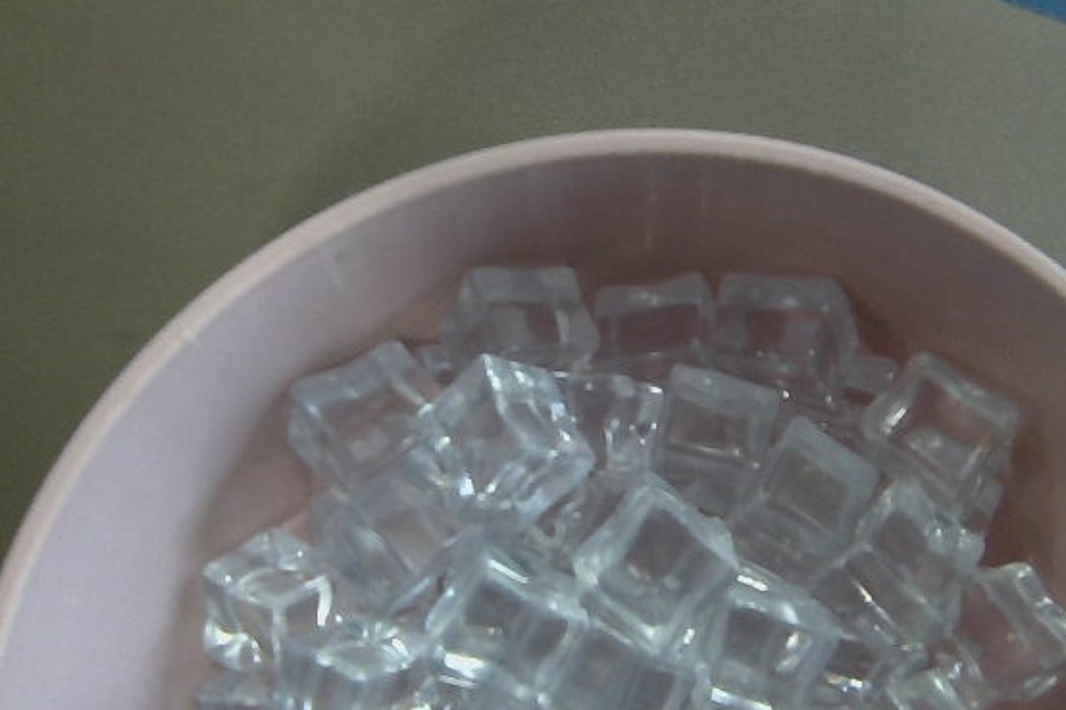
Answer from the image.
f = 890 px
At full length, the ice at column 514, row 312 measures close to 2.9cm.
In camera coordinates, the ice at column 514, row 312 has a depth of 17.4cm.
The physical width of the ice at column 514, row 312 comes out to 1.8cm.
